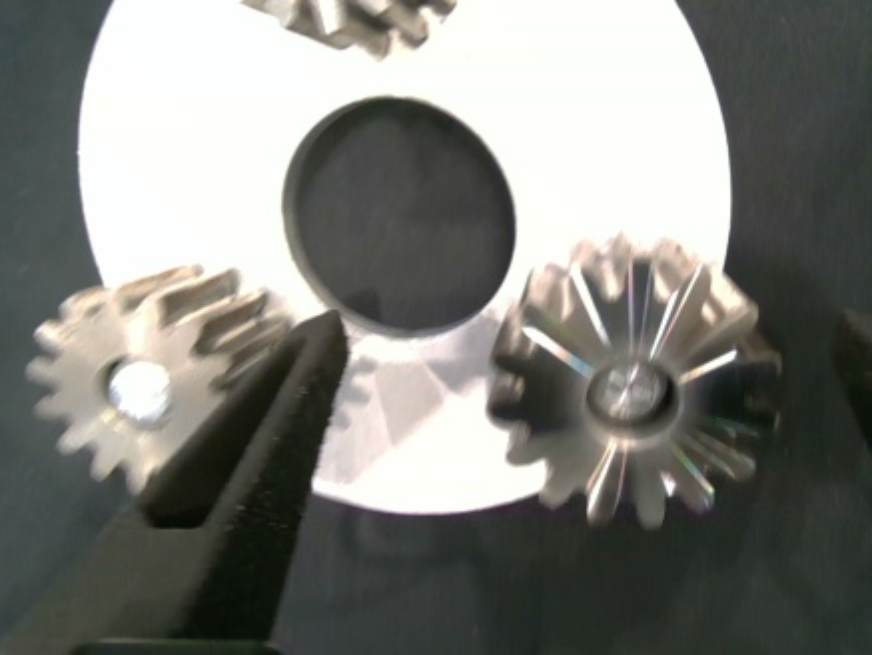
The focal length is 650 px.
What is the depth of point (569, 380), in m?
0.10
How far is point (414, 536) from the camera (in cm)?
17.1
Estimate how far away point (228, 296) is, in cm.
13.9
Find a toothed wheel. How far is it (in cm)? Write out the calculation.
Location: (637, 366)
Endpoints: (498, 372), (770, 393)
Apparent size = sqrt((770 - 498)^2 + (393 - 372)^2) = 273 px
Real size: about 4.2 cm
Distance = focal length * real size / apparent size = 650 * 4.2 / 273 = 10.0 cm
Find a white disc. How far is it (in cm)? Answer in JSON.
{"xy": [571, 78], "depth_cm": 12.5}
